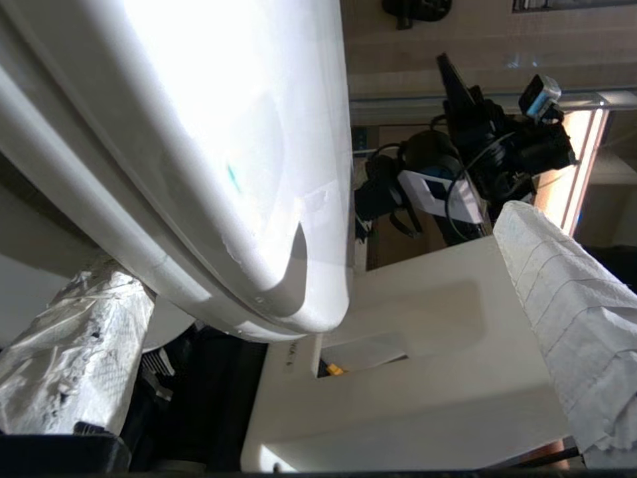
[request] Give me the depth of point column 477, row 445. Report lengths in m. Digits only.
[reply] 0.30
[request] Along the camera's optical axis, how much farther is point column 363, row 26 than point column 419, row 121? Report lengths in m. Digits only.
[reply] 0.49
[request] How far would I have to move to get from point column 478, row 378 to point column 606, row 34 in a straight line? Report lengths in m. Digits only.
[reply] 1.86
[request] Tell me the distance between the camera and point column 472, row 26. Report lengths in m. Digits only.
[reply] 1.68
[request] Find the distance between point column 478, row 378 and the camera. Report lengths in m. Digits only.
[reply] 0.28
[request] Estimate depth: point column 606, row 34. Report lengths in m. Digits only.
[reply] 1.64
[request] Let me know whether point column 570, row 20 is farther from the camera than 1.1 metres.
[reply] Yes
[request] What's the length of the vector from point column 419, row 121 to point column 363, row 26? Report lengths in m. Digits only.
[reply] 0.71
